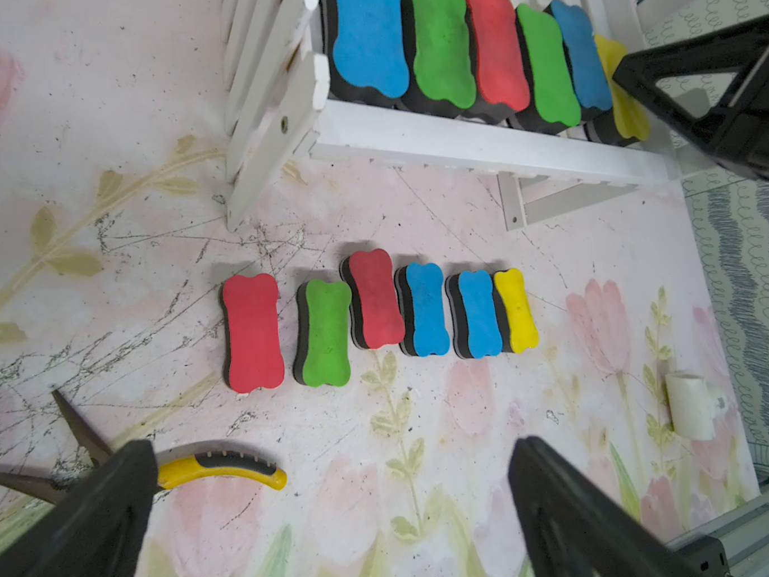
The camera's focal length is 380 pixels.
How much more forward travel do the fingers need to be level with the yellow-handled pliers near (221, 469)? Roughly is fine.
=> 9 centimetres
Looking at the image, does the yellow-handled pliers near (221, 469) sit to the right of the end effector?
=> No
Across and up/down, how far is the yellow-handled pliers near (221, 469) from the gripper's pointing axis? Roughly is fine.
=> Left 7 centimetres, down 13 centimetres
